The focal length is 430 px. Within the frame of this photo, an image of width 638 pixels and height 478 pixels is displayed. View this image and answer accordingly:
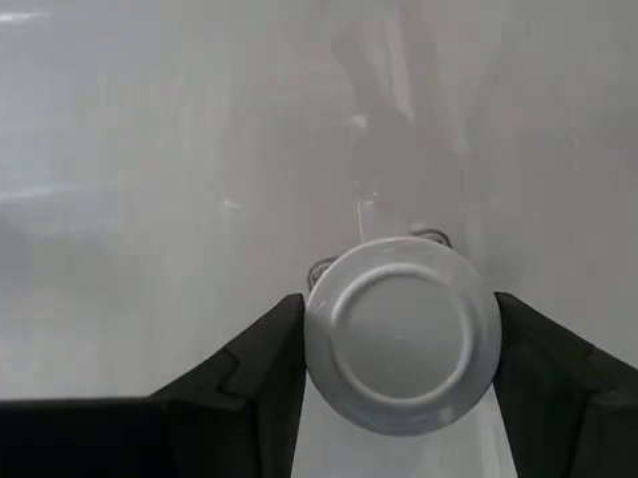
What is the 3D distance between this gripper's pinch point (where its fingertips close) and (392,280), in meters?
0.016

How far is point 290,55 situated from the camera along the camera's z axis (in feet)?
0.766

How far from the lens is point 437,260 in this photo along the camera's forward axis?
0.096 m

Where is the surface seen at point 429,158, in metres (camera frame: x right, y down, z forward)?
(0.056, -0.040, 0.212)

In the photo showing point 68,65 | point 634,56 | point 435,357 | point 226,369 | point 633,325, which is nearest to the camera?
point 226,369

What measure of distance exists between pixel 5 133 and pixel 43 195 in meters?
0.045

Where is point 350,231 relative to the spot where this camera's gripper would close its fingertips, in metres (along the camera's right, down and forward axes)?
(-0.004, -0.024, 0.103)

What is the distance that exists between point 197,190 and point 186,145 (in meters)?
0.026

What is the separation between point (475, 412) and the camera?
0.188 m

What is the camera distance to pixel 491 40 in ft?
0.714

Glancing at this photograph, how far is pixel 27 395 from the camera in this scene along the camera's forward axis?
223mm

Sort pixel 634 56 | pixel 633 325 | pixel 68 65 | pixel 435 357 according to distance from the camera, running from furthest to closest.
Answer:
1. pixel 68 65
2. pixel 634 56
3. pixel 633 325
4. pixel 435 357

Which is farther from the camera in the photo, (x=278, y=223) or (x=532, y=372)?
(x=278, y=223)

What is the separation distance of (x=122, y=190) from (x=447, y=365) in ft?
0.657

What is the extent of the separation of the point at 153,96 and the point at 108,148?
37 mm

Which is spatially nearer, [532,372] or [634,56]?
[532,372]

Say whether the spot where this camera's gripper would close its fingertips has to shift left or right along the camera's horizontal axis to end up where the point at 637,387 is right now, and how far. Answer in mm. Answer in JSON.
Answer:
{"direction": "right", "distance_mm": 27}

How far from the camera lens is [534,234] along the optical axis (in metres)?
0.197

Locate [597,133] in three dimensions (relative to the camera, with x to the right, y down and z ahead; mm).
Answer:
(137, -52, 201)

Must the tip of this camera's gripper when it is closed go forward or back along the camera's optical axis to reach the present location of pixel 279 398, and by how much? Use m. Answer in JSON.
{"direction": "back", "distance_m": 0.026}

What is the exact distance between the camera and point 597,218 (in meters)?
0.194

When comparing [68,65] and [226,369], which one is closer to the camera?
[226,369]

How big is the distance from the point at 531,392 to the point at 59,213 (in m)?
0.242

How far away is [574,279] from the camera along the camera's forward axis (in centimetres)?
19.1

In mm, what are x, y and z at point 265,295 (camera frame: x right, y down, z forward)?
(-26, 28, 212)

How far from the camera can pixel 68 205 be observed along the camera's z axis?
9.35 inches

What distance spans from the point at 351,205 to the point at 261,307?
6.7cm
